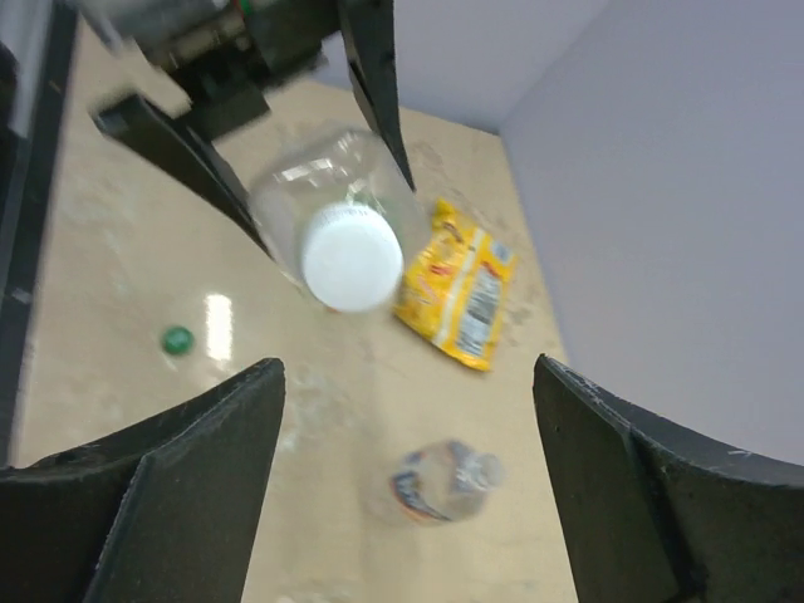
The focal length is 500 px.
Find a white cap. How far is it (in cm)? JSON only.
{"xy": [353, 264], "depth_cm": 18.7}
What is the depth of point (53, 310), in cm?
47.8
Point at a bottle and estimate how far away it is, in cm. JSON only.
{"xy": [442, 484], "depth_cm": 42.8}
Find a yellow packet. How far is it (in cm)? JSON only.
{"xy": [456, 282], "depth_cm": 72.3}
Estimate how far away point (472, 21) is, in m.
0.782
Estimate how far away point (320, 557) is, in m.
0.500
